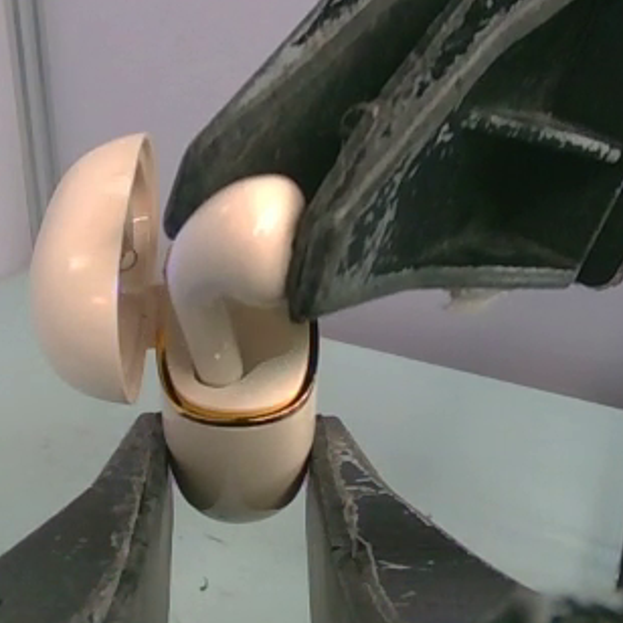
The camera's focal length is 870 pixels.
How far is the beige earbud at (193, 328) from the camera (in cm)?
11.2
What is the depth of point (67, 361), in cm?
10.9
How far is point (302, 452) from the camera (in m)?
0.122
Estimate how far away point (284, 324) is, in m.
0.109
